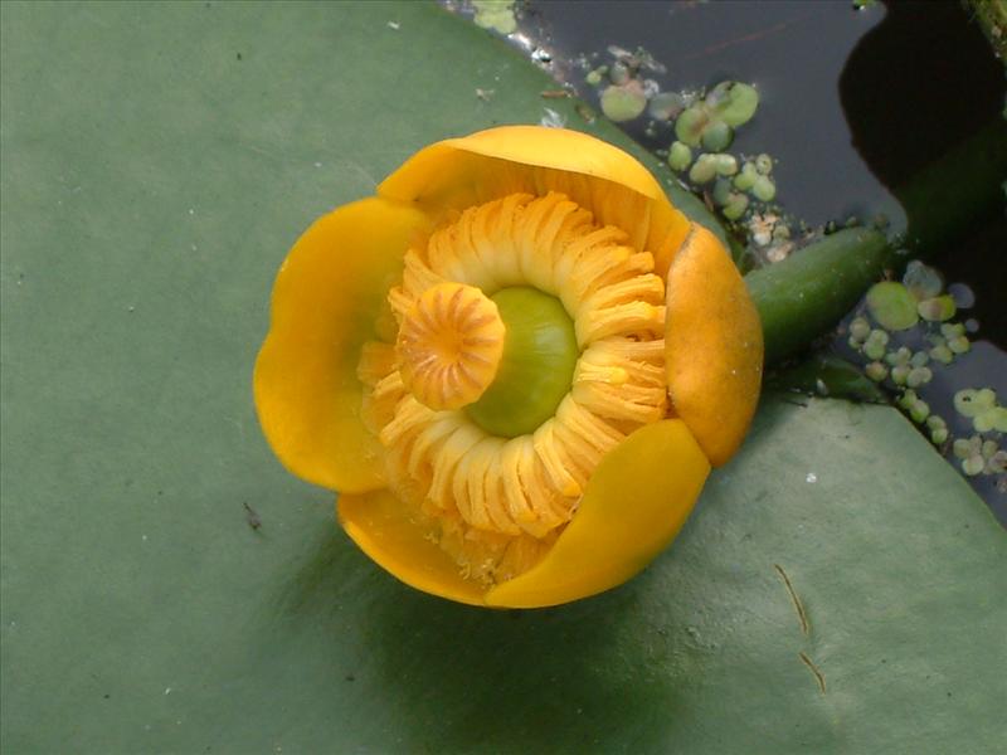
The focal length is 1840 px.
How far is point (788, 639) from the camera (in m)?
0.16
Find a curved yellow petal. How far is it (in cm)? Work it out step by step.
Pixel: (541, 176)
Edges: (410, 159), (687, 222)
Span in pixels = √((687 - 410)² + (222 - 159)²) = 284 px
True span ≈ 2.3 cm
Distance = focal length · true span / span in pixels = 1840 · 2.3 / 284 = 14.9 cm
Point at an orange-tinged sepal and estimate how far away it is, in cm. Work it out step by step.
Pixel: (713, 345)
Edges: (700, 227), (723, 463)
Span in pixels = √((723 - 700)² + (463 - 227)²) = 237 px
True span ≈ 1.8 cm
Distance = focal length · true span / span in pixels = 1840 · 1.8 / 237 = 14.0 cm
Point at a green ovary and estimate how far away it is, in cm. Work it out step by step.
Pixel: (528, 364)
Edges: (509, 437), (546, 293)
Span in pixels = √((546 - 509)² + (437 - 293)²) = 149 px
True span ≈ 1.2 cm
Distance = focal length · true span / span in pixels = 1840 · 1.2 / 149 = 14.8 cm
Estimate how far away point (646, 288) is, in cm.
14.4
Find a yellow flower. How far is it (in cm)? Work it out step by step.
Pixel: (511, 368)
Edges: (258, 394), (760, 337)
Span in pixels = √((760 - 258)² + (394 - 337)²) = 505 px
True span ≈ 4.0 cm
Distance = focal length · true span / span in pixels = 1840 · 4.0 / 505 = 14.6 cm
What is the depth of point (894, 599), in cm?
15.8
